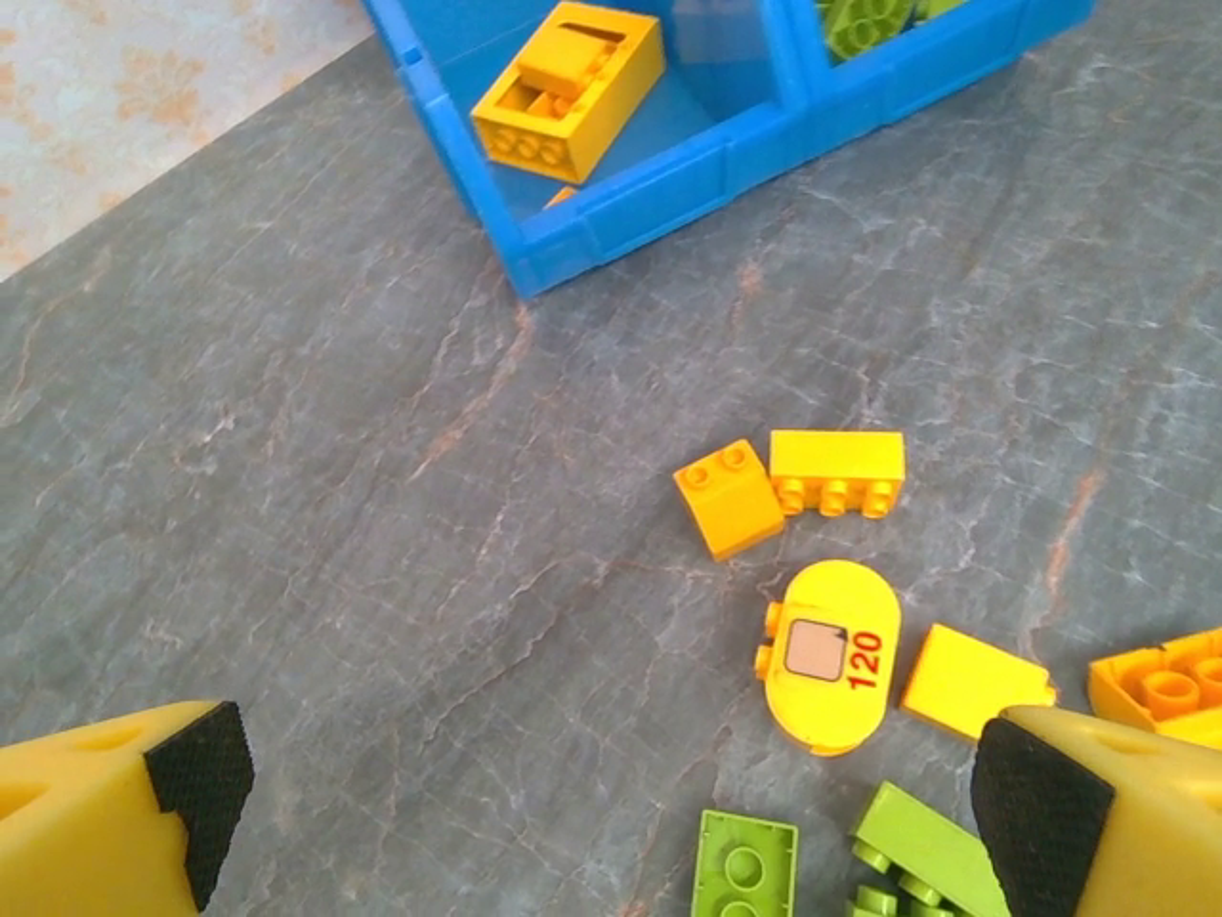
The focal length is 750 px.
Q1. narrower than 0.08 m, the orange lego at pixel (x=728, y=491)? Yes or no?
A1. Yes

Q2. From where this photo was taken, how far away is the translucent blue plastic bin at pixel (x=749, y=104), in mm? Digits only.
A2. 355

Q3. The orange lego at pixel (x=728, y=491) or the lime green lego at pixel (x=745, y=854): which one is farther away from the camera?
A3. orange lego

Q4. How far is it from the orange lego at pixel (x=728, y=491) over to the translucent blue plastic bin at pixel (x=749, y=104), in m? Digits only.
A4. 0.19

